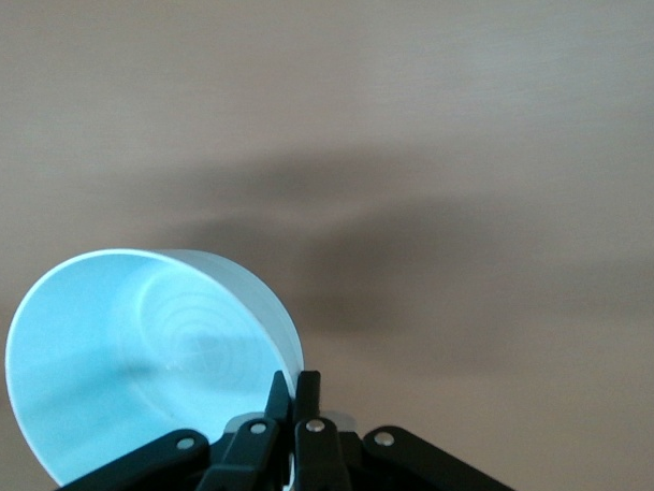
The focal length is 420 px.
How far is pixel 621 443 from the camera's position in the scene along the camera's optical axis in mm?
265

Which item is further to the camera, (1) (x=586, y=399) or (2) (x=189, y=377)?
(1) (x=586, y=399)

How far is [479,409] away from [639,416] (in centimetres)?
9.4

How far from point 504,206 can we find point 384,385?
144 millimetres

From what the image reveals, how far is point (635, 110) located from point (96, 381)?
0.303 metres

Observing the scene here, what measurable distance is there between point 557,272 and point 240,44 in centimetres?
23.6

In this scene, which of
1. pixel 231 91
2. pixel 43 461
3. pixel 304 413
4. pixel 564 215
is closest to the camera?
pixel 304 413

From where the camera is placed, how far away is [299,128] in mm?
257

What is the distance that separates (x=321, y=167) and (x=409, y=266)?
8.4 centimetres

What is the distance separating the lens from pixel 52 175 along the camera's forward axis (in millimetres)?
302

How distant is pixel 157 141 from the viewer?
0.278 m

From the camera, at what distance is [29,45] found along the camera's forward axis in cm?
27.8

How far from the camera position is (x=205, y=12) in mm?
250

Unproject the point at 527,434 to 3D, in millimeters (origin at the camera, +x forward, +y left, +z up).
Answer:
(277, -134, -126)

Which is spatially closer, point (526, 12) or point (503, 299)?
point (526, 12)

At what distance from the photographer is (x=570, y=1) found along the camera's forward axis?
212 mm

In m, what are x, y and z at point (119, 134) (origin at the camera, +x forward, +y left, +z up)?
(0.282, 0.142, 0.076)

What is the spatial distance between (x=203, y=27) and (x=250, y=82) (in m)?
0.044

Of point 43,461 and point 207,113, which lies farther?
point 207,113

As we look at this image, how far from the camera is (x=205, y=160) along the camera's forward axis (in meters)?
0.275

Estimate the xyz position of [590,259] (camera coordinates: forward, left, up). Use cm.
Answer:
(24.2, -15.4, -0.8)

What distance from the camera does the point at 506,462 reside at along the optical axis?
28.5 centimetres

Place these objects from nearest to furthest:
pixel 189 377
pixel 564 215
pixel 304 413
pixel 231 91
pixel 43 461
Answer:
pixel 304 413 < pixel 43 461 < pixel 189 377 < pixel 564 215 < pixel 231 91
